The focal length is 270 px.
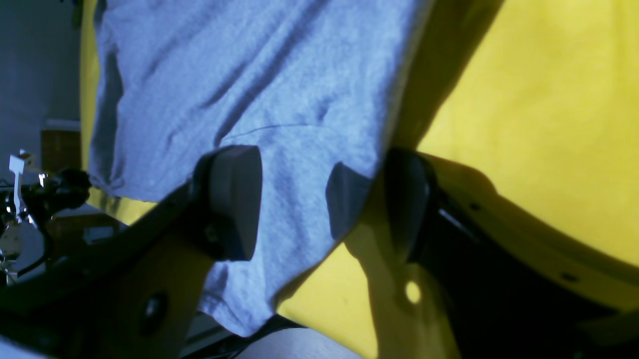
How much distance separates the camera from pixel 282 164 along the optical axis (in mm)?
144

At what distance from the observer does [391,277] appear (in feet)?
0.355

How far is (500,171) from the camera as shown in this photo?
9.0cm

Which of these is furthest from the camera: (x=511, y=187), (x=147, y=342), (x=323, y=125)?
(x=323, y=125)

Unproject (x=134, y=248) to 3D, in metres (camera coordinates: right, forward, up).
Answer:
(-0.042, 0.061, -0.015)

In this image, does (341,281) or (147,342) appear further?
(341,281)

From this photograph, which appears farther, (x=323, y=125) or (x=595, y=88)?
(x=323, y=125)

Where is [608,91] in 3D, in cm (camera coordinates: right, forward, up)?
(7.7, 7.2, 2.4)

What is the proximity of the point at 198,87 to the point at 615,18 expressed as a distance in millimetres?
219

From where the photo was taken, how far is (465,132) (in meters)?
0.097

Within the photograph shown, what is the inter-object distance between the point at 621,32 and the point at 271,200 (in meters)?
0.142

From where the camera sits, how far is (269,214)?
0.153m

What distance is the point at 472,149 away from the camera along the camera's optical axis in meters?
0.096

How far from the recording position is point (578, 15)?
0.075m

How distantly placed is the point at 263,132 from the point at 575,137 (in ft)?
0.434

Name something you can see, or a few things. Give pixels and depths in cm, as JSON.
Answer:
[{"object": "table", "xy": [549, 100], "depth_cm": 8.1}]

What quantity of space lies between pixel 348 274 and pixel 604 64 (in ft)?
0.362

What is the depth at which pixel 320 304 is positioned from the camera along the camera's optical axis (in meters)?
0.144
